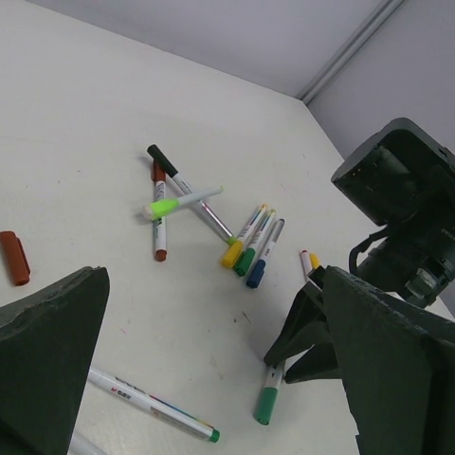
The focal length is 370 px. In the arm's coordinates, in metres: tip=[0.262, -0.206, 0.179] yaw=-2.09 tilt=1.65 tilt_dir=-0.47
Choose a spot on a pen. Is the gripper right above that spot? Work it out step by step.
Pen: at (118, 388)
Where the gripper would land: (79, 400)
Offset right in the picture ~ 0.023 m
Offset up in the picture ~ 0.012 m
Picture right, in the arm's axes = (cos(yaw), sin(yaw)) = (cos(-2.09), sin(-2.09)) = (-0.496, -0.868)
Picture up, in the arm's axes = (-sin(yaw), cos(yaw)) = (0.868, -0.496)
Move = offset right * picture right + offset up * picture up = 0.023 * (-0.496, -0.868) + 0.012 * (0.868, -0.496) = (-0.001, -0.026) m
New position = tip + move = (0.262, -0.206) + (-0.001, -0.026) = (0.261, -0.232) m
Length of the move = sqrt((-0.001)**2 + (-0.026)**2) = 0.026 m
Lined up (within 0.02 m)? 0.026 >= 0.02, so no
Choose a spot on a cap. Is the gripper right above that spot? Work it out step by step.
Cap: at (257, 272)
Where the gripper would land: (79, 400)
Offset right in the picture ~ 0.149 m
Offset up in the picture ~ 0.163 m
Picture right, in the arm's axes = (cos(yaw), sin(yaw)) = (cos(-2.09), sin(-2.09)) = (-0.496, -0.868)
Picture up, in the arm's axes = (-sin(yaw), cos(yaw)) = (0.868, -0.496)
Move = offset right * picture right + offset up * picture up = 0.149 * (-0.496, -0.868) + 0.163 * (0.868, -0.496) = (0.068, -0.210) m
New position = tip + move = (0.262, -0.206) + (0.068, -0.210) = (0.330, -0.416) m
Length of the move = sqrt(0.068**2 + (-0.210)**2) = 0.221 m
Lined up (within 0.02 m)? 0.221 >= 0.02, so no
